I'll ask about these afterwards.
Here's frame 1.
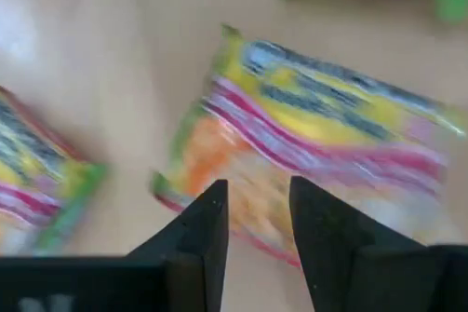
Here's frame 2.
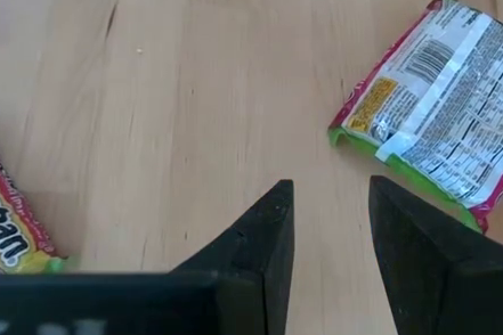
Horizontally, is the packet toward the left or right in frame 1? Left.
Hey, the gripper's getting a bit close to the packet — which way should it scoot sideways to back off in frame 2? Left.
